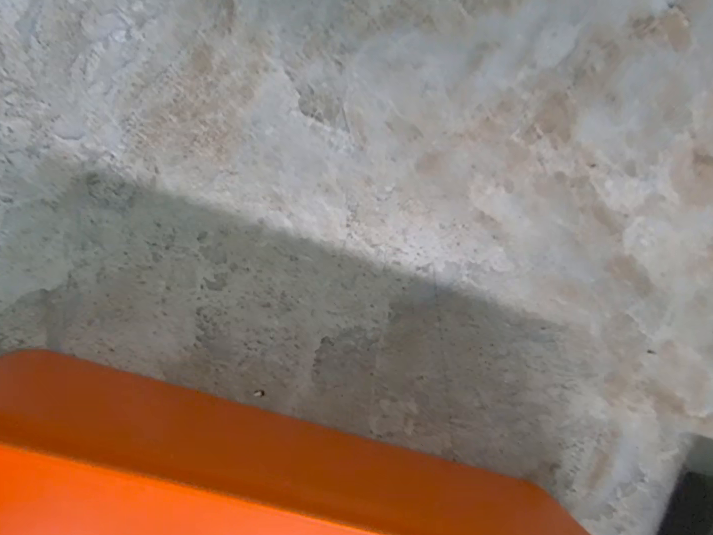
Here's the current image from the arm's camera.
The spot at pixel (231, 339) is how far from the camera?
About 18.6 cm
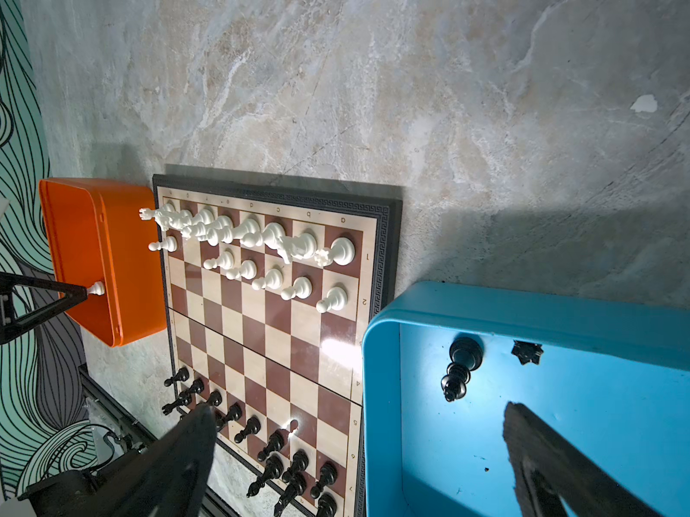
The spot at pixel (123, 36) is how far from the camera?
About 33.8 cm
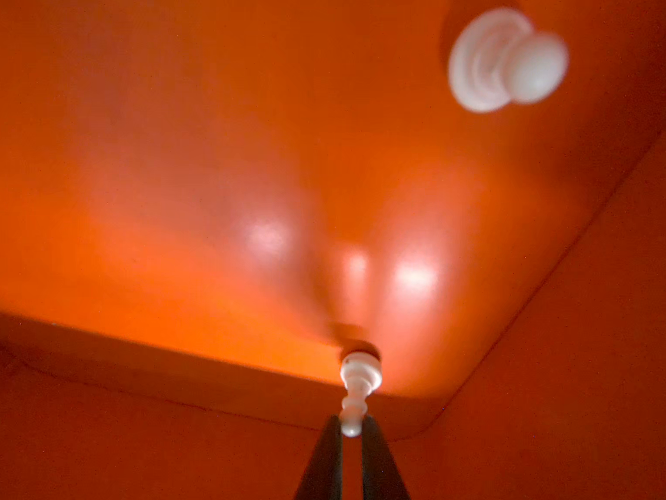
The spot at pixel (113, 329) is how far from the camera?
About 11.2 cm
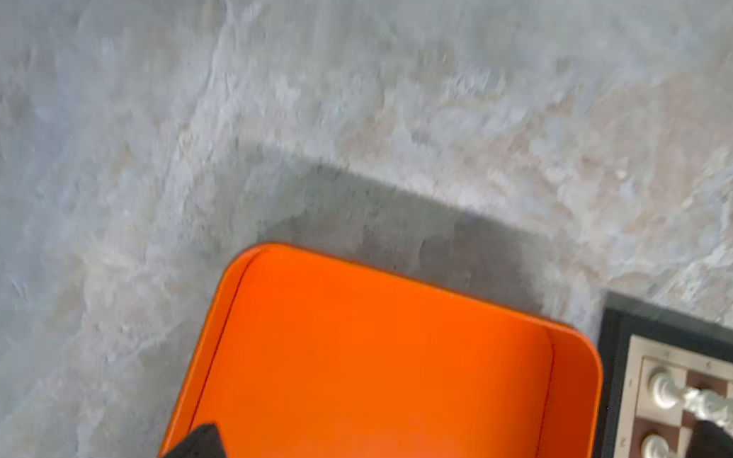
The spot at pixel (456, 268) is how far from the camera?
About 28.5 cm
